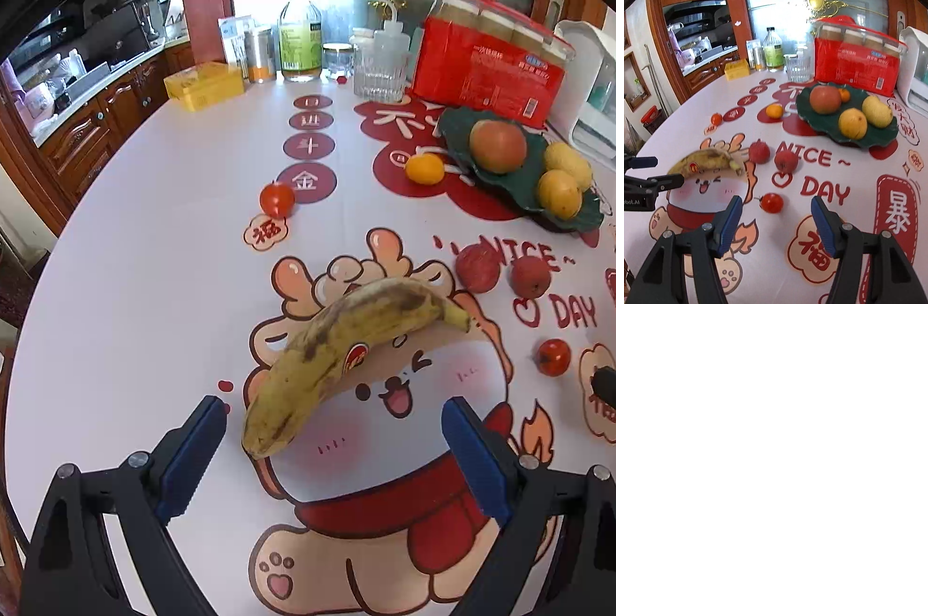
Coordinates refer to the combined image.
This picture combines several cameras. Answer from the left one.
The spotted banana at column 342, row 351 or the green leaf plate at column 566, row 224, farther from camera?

green leaf plate

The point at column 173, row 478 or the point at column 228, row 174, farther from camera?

point at column 228, row 174

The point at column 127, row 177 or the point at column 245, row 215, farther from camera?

point at column 127, row 177

